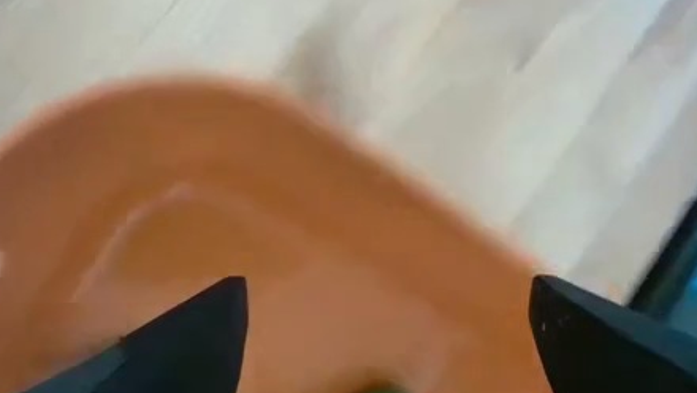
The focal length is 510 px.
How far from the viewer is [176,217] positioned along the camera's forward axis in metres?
0.238

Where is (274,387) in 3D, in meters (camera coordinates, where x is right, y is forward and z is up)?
(-0.038, 0.259, -0.098)

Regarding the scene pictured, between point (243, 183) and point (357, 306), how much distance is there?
0.294ft

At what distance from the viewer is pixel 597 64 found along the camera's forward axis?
35.1 cm

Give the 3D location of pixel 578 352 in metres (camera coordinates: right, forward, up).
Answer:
(0.036, 0.080, -0.025)

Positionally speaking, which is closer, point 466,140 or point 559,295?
point 559,295

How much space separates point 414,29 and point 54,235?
0.210 meters

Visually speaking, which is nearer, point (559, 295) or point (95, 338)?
point (559, 295)

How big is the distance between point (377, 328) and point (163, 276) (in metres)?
0.115

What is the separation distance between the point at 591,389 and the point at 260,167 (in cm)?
18.7

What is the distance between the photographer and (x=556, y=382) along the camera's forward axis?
0.087 meters

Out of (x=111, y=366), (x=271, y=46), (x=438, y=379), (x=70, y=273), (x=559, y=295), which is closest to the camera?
(x=111, y=366)

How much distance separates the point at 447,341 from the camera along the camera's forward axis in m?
0.292

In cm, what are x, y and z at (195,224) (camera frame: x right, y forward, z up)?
(-7.3, 24.1, -1.3)

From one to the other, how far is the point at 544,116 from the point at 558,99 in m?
0.017

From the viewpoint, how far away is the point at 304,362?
264 millimetres

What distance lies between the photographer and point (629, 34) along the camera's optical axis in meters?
0.363

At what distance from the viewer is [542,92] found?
0.332 meters

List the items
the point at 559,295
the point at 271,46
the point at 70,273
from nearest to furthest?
the point at 559,295
the point at 70,273
the point at 271,46

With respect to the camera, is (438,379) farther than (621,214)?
No

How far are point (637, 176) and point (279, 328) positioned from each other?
0.933ft

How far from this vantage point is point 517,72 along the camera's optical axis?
0.322 metres

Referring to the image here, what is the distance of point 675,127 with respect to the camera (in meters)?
0.390
